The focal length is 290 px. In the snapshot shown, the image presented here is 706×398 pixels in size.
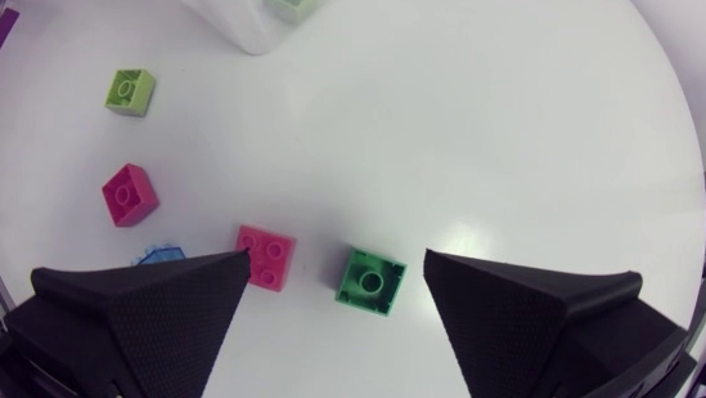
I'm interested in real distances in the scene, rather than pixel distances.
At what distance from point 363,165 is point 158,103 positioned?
0.16 m

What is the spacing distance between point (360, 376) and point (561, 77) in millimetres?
294

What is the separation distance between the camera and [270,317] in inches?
6.76

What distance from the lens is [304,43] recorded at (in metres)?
0.19

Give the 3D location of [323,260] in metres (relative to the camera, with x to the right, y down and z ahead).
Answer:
(-0.018, 0.038, 0.177)

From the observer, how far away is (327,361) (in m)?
0.17

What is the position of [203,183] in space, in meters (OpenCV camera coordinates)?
(-0.098, -0.009, 0.175)

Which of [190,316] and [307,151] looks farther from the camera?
[307,151]

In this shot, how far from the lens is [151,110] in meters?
0.18

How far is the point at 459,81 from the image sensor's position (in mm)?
192

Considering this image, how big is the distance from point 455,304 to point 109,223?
23.4 centimetres

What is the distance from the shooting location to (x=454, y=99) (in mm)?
190

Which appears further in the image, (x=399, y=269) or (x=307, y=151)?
(x=307, y=151)

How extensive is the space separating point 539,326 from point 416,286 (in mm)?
135

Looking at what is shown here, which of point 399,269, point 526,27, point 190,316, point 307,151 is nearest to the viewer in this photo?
point 190,316

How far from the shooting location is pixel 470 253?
0.599ft

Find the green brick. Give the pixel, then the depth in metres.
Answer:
[372, 281], 0.161 metres

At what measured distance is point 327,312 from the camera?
17.4 centimetres
